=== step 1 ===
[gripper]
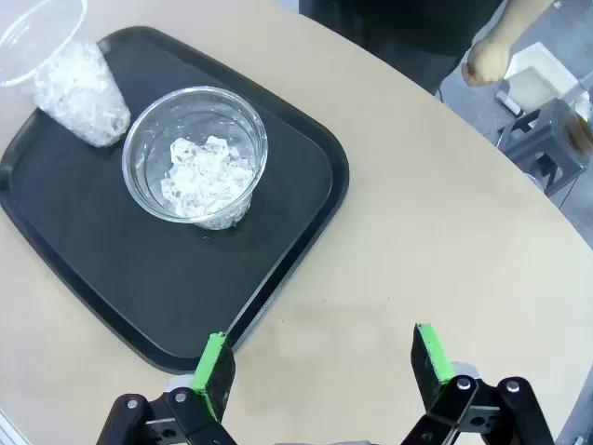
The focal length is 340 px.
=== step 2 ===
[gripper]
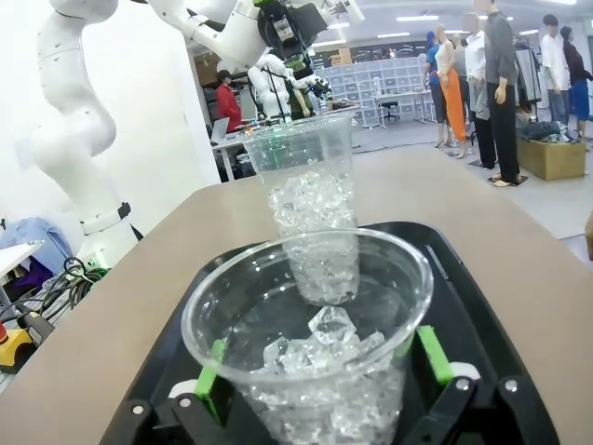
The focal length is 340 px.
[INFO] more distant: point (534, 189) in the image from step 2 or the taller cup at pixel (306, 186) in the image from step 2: Point (534, 189) in the image from step 2
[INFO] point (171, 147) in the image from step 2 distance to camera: 1679 mm
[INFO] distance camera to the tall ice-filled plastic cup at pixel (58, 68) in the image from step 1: 180 mm
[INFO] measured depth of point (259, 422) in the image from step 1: 258 mm
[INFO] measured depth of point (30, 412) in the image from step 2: 190 mm
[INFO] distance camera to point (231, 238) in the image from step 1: 293 mm
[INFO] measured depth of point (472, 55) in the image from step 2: 2684 mm
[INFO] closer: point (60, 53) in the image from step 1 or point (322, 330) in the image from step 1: Point (60, 53) in the image from step 1
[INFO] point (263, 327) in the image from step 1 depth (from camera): 277 mm
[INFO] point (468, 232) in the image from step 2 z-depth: 314 mm
